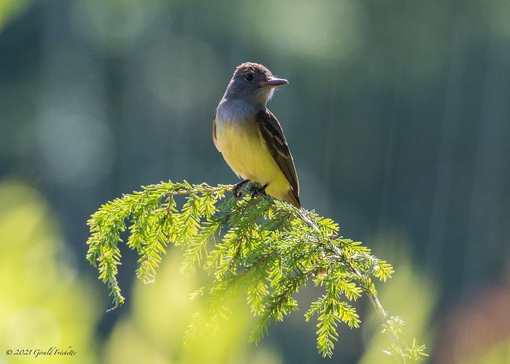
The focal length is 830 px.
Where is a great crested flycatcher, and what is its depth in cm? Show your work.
Location: (255, 135)
Edge pixels: (237, 67), (273, 197)
Size in pixels = √((273 − 237)² + (197 − 67)²) = 135 px
Real size ≈ 12.7 cm
Distance from the camera = focal length × real size ÷ size in pixels = 830 × 12.7 ÷ 135 = 78.1 cm
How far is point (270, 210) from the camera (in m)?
0.597
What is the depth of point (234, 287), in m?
0.523
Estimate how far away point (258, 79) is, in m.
0.836
